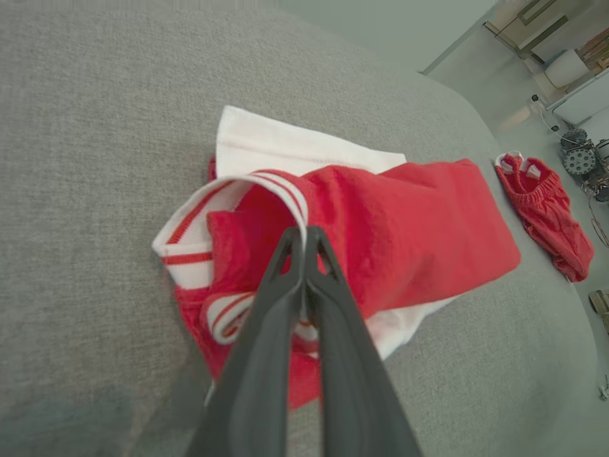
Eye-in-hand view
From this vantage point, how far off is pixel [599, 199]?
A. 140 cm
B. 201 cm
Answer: B
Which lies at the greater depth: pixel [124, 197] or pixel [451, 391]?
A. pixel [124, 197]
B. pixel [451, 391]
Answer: B
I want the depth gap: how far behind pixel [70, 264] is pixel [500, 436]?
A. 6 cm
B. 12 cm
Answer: B
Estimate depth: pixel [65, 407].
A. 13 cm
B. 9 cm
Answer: B
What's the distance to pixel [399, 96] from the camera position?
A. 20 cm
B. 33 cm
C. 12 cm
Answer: B
